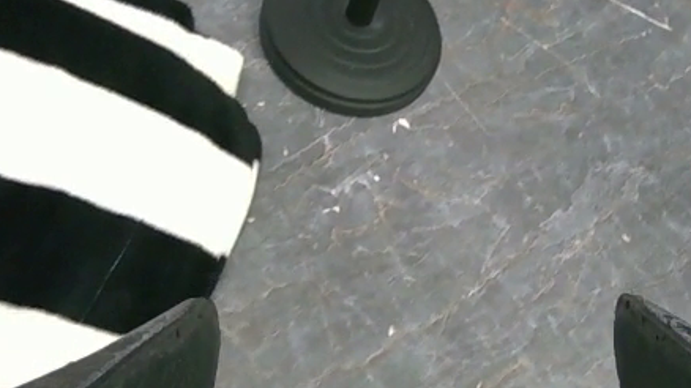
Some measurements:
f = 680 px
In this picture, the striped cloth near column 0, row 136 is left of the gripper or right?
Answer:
left
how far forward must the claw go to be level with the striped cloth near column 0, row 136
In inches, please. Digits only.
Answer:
5.7
